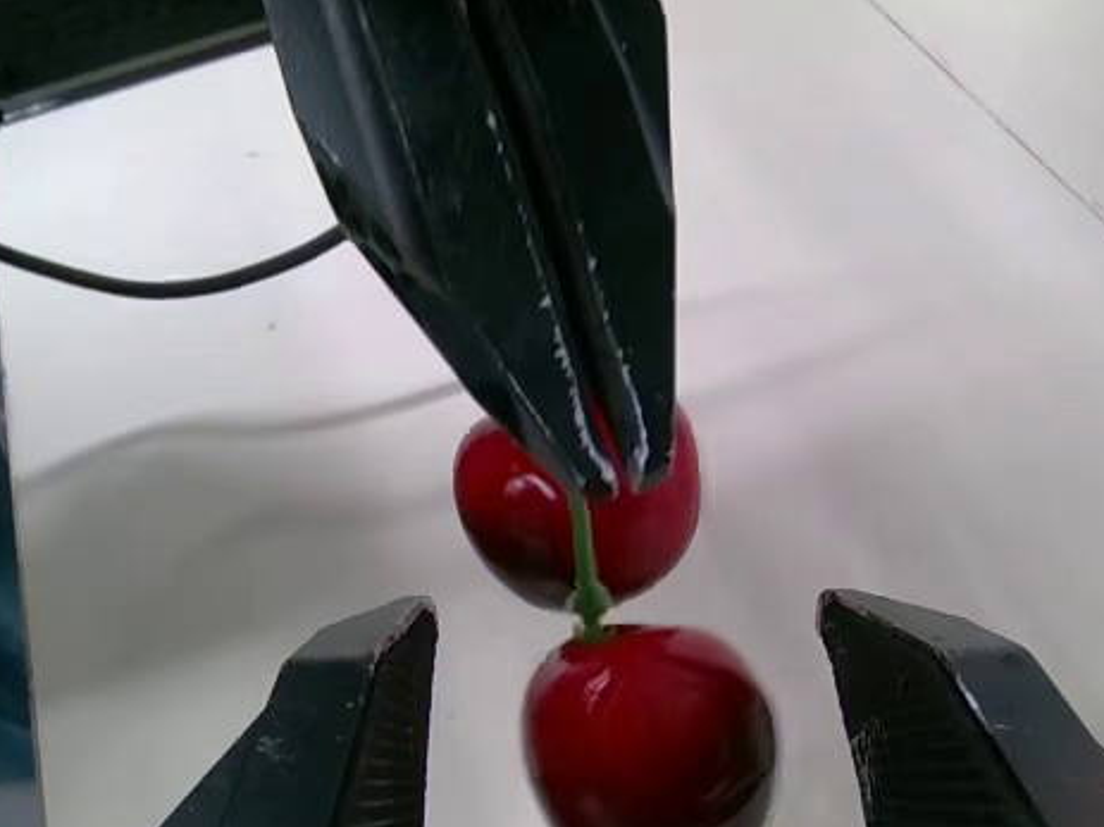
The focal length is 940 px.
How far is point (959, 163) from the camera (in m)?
0.345
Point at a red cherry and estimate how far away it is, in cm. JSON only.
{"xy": [649, 720], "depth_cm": 8.6}
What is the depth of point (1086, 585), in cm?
25.7
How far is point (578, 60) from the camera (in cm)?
7.2
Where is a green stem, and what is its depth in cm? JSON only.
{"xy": [590, 601], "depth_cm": 9.9}
